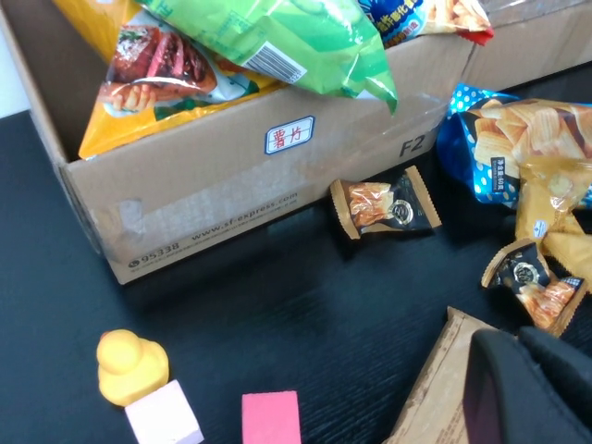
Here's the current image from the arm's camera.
> To push the blue chip bag at (492, 129) off the nearer of the photo's left and right edges, which side of it do I poke, left or right?
left
> Which way would a fan aimed from the yellow duck at the pink cube at (270, 413) push the air, left or right as seen by the camera?
right
> Which direction, right or left, is a sideways-moving arm going if it passes over the yellow duck before the pink cube at (270, 413)?
right
> Taking min over x of the image's centre point and the blue chip bag at (492, 129), which would be picked, the centre or the object?
the centre
